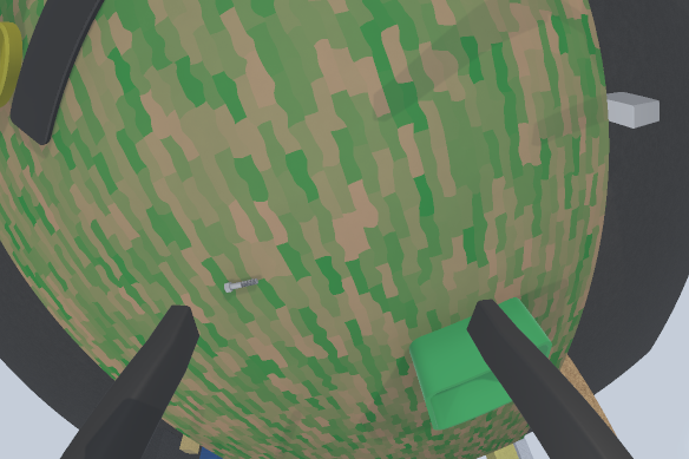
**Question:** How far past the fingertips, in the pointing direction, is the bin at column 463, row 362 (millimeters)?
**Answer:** 78 millimeters

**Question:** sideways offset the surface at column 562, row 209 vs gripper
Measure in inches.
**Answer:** right 9.1 inches

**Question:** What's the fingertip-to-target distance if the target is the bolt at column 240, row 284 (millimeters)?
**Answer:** 155 millimeters

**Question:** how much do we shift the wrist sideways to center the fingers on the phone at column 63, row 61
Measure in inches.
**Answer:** left 7.9 inches

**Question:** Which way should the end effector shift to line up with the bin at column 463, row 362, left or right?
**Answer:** right

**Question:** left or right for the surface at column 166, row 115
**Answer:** left

